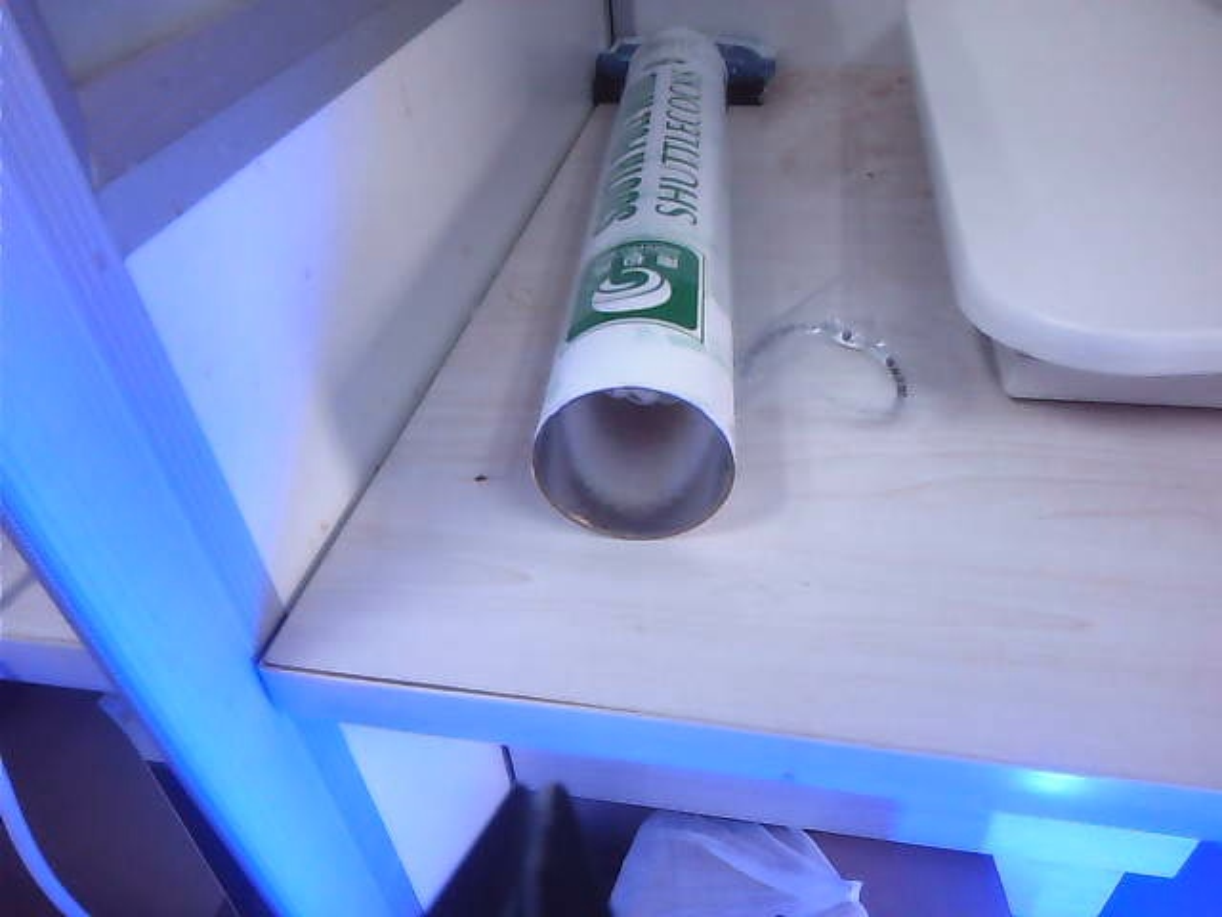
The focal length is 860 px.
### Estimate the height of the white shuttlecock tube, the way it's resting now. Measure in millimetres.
about 73 mm

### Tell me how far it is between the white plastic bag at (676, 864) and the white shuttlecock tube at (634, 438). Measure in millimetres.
about 331 mm

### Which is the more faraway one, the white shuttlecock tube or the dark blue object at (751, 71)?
the dark blue object

